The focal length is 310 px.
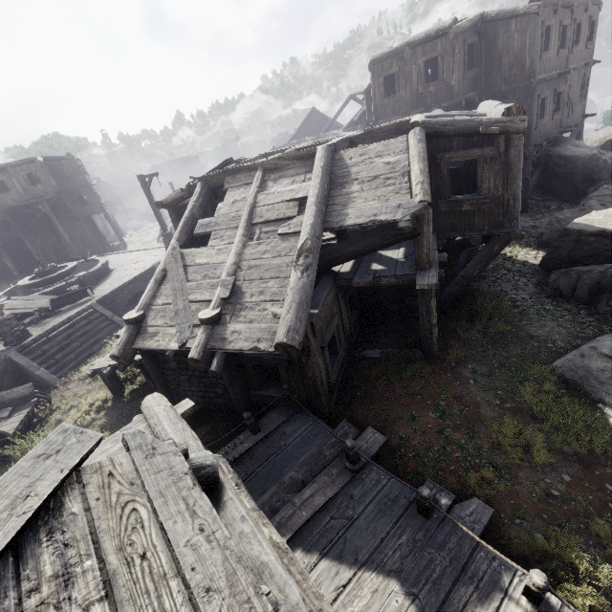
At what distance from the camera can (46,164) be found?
28203 millimetres

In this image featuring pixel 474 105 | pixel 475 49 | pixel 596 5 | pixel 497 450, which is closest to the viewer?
pixel 497 450

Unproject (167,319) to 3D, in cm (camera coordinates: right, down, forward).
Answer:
(-350, 35, 775)

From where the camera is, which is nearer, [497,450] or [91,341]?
[497,450]

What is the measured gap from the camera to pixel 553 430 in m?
6.11

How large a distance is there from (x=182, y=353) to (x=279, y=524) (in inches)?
185

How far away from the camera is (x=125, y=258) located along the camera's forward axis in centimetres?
2177

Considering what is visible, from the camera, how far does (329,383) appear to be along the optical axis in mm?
7883

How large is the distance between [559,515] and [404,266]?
5.58 m

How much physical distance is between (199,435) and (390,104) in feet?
59.9

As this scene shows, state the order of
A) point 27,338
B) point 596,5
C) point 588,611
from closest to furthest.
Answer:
point 588,611 < point 27,338 < point 596,5

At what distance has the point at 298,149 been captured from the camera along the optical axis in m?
11.3

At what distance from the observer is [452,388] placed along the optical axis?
7684 millimetres

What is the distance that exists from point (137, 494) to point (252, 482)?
4.62 meters

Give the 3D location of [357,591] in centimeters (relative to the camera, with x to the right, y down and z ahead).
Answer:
(75, 420, 451)

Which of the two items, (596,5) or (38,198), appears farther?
(38,198)

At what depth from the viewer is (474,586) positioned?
4.29 metres

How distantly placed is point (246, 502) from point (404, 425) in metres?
4.89

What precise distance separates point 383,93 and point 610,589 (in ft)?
64.8

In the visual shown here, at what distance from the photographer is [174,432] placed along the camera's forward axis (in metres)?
3.88

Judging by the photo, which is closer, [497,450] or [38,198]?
[497,450]

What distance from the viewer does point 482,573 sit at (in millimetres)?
4395

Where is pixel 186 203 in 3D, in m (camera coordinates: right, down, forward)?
(-4.88, -4.21, 12.55)
